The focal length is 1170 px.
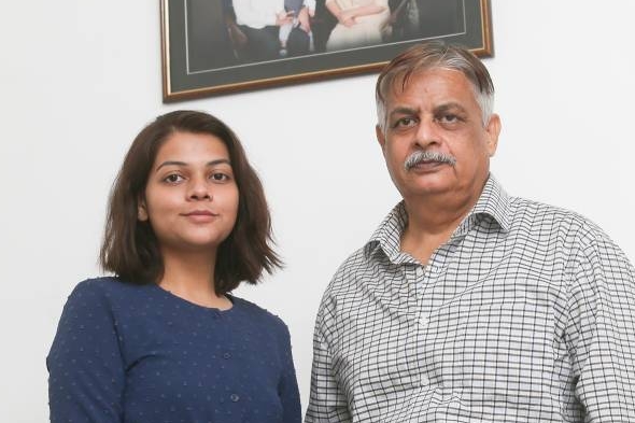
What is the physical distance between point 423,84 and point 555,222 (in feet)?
1.01

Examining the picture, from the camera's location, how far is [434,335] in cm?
176

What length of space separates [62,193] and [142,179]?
3.08 ft

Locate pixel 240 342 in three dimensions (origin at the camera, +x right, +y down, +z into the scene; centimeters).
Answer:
(-12, 21, 187)

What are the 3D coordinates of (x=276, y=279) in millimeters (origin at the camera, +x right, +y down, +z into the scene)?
(-90, 148, 2562)

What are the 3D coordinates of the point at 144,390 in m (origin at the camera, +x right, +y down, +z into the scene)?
(-0.25, 0.26, 1.75)

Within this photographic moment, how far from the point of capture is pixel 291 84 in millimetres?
2641

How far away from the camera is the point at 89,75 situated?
9.25ft

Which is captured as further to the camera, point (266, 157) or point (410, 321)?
point (266, 157)

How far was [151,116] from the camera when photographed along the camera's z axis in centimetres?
276

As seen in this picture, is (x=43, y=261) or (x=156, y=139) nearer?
(x=156, y=139)

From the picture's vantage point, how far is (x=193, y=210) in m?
1.87

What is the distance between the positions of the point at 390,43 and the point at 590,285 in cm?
102

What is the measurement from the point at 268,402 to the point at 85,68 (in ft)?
4.13

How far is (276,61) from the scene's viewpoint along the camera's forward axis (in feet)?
8.72

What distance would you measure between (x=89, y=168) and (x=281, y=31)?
555 millimetres

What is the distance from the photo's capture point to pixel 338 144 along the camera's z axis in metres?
2.58

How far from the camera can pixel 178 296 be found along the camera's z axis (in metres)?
1.88

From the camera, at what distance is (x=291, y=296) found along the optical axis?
254cm

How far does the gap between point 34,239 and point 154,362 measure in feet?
3.64

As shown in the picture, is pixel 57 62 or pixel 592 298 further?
pixel 57 62
